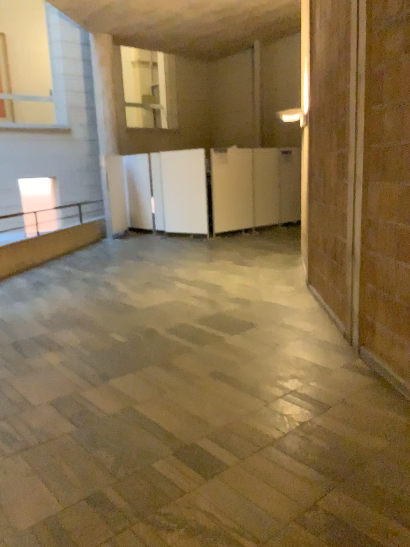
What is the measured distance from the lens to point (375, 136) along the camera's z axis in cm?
312

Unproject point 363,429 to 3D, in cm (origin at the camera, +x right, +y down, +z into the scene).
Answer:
(89, 90, 255)

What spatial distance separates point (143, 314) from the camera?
4.72 metres

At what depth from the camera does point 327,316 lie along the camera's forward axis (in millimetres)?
4402

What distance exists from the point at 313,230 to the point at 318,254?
0.27 meters

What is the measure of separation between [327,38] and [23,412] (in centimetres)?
375

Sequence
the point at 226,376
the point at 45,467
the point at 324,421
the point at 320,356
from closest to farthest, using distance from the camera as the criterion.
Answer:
the point at 45,467 < the point at 324,421 < the point at 226,376 < the point at 320,356

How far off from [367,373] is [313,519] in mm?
1503

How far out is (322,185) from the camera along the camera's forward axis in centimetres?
440

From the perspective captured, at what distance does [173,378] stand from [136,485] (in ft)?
3.72

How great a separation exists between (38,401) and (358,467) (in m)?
2.02

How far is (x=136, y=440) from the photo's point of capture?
2.55m

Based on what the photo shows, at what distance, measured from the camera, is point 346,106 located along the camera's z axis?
3.57 m

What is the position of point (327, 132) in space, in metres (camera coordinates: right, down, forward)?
(1.11, -1.22, 4.14)

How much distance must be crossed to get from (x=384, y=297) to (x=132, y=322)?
2.38m

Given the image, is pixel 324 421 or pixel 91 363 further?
pixel 91 363

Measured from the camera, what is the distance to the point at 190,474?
2.25 meters

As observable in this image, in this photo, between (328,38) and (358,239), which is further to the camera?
(328,38)

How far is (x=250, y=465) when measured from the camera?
2.29m

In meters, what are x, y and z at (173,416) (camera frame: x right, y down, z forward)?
(-0.19, 0.90, 2.78)

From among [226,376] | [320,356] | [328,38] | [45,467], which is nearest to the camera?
[45,467]

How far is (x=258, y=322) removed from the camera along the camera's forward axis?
434 centimetres
